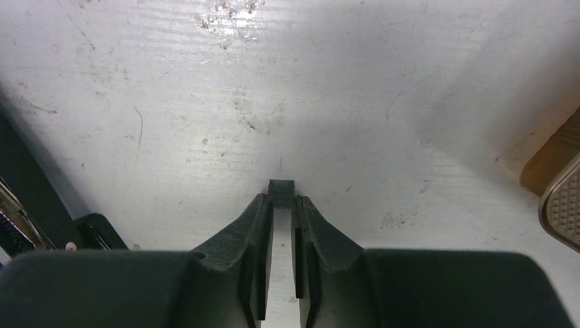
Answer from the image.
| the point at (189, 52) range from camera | 12.7 centimeters |
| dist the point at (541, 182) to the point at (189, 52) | 15.0 centimeters |
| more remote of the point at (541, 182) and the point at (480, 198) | The point at (480, 198) |
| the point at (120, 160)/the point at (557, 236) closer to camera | The point at (557, 236) |
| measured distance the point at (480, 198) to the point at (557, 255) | 5.9 centimeters |
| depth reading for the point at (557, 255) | 15.8 centimeters |
